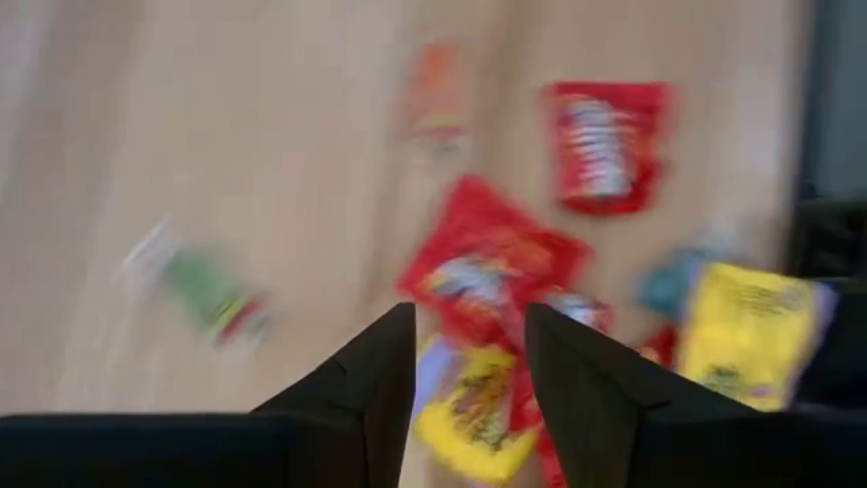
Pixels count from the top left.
In this image, the depth of the red packet at (491, 265) is roughly 0.221 m.
The sideways correction needed to align the end effector with the red packet at (491, 265) is 0.017 m to the right.
